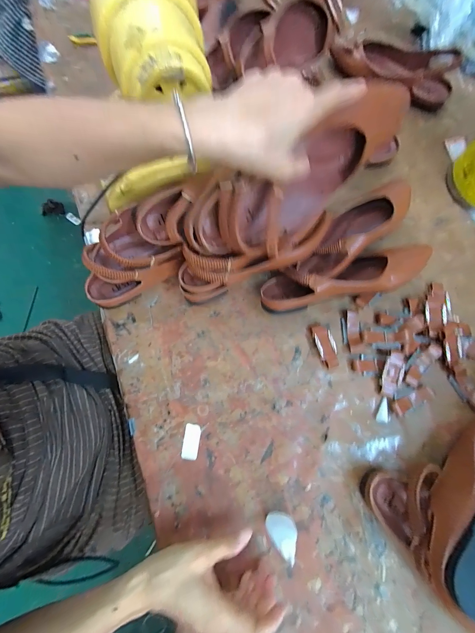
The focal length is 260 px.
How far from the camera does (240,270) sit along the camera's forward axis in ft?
1.11

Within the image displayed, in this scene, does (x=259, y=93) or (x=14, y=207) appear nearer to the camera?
(x=259, y=93)

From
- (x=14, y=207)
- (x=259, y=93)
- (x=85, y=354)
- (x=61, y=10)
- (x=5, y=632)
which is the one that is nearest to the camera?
(x=259, y=93)

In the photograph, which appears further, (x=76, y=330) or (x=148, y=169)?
(x=76, y=330)

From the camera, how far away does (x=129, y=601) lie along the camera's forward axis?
254 millimetres

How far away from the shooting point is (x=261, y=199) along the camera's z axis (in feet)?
0.94

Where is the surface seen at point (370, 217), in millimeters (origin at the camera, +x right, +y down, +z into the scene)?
(203, -151, 402)

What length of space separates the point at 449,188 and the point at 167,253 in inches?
19.77

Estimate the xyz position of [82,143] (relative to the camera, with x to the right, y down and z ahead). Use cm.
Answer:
(-13.1, -14.6, 22.2)

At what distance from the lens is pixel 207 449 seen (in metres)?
0.35

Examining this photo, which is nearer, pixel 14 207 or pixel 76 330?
pixel 76 330

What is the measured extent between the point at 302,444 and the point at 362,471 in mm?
85

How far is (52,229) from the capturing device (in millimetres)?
1207

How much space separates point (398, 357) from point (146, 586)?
1.296ft

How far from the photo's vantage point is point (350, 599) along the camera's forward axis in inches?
12.22

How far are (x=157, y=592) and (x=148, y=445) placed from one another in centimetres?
14.0

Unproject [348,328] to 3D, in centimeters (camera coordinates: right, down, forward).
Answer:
(16.4, 1.8, 39.1)

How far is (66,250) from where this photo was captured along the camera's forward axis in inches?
46.86

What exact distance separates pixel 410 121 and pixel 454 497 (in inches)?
23.64

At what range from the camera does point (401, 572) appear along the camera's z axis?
0.32m

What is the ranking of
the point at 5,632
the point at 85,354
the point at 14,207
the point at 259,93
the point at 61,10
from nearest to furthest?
the point at 259,93
the point at 5,632
the point at 85,354
the point at 61,10
the point at 14,207

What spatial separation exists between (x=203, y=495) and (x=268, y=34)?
0.60m

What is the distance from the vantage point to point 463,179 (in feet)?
1.39
